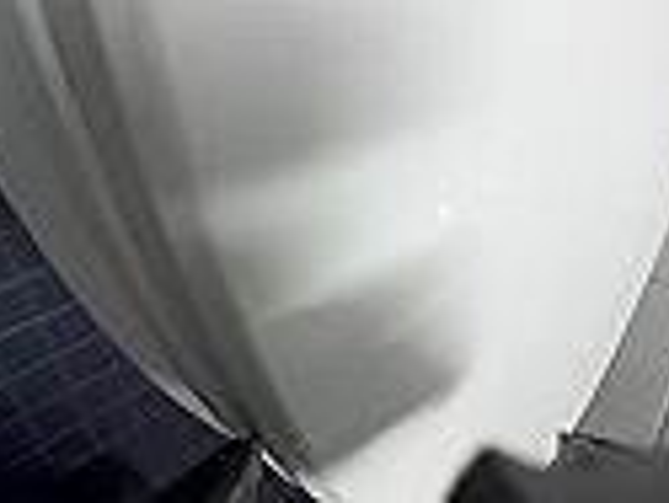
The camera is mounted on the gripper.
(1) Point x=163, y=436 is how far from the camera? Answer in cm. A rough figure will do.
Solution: Roughly 67 cm
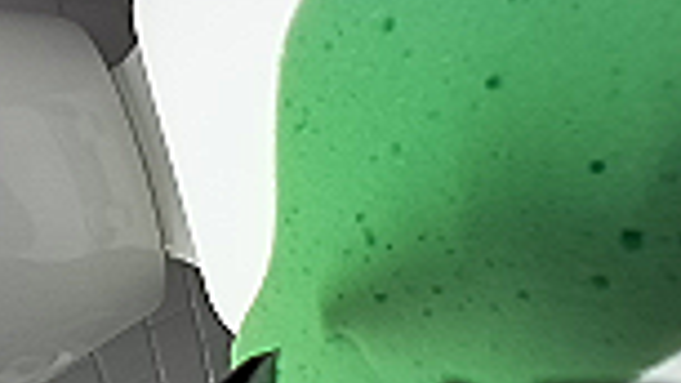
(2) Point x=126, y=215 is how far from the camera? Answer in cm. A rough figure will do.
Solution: Roughly 39 cm
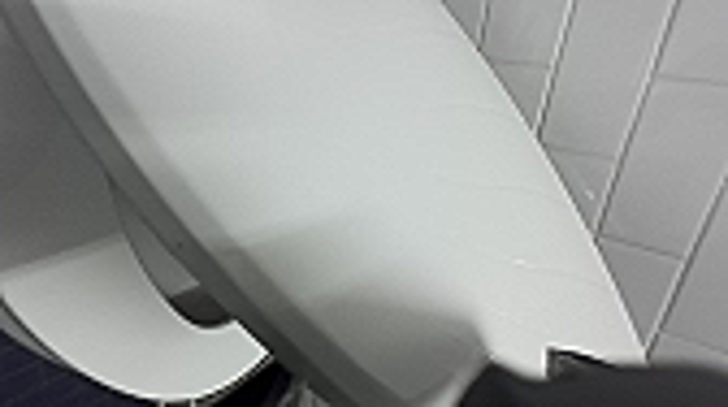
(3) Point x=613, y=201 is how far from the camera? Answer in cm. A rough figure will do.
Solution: Roughly 37 cm
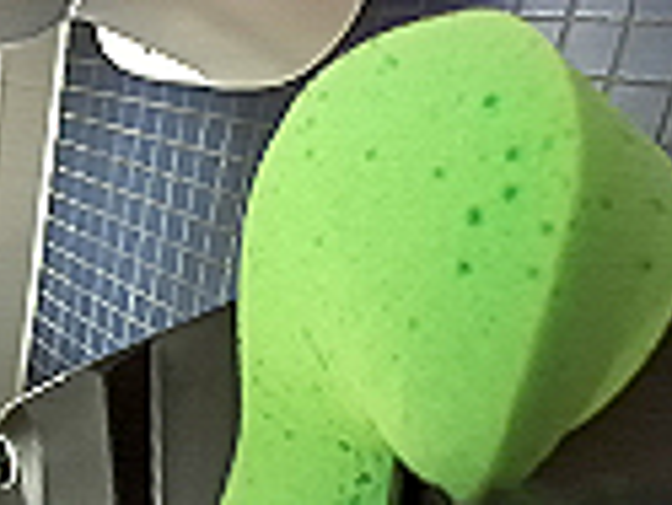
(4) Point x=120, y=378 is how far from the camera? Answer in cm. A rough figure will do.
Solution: Roughly 42 cm
